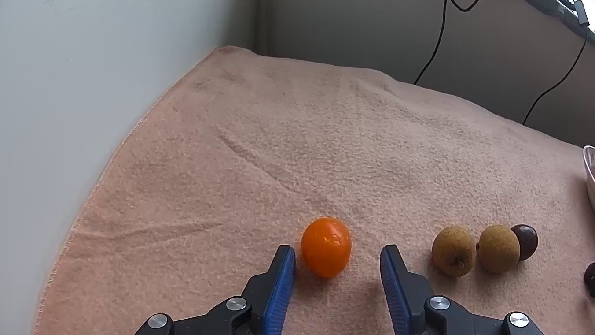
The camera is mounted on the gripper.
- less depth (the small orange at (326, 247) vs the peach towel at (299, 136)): The small orange.
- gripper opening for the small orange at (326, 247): 2.3 centimeters.
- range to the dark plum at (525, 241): 14.1 centimeters.
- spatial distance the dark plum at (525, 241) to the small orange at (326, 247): 12.9 centimeters.
